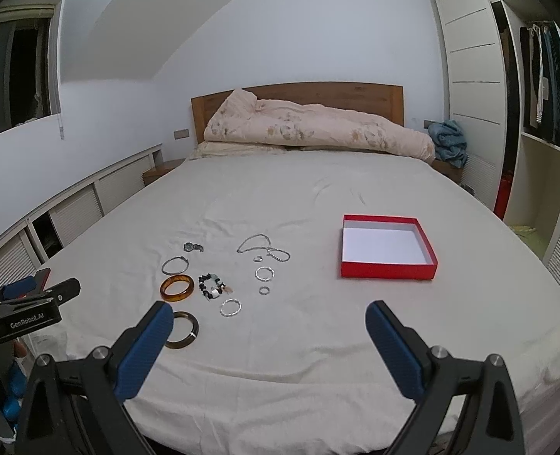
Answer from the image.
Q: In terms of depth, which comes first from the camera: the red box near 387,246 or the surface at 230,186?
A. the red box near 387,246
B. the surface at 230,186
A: A. the red box near 387,246
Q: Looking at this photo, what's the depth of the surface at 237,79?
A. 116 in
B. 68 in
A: B. 68 in
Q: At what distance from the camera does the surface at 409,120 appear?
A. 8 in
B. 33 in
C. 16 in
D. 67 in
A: D. 67 in
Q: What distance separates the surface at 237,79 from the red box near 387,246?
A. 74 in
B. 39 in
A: A. 74 in
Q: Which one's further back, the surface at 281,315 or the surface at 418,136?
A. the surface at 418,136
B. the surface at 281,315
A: A. the surface at 418,136
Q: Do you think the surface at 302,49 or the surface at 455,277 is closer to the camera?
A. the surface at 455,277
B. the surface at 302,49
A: A. the surface at 455,277
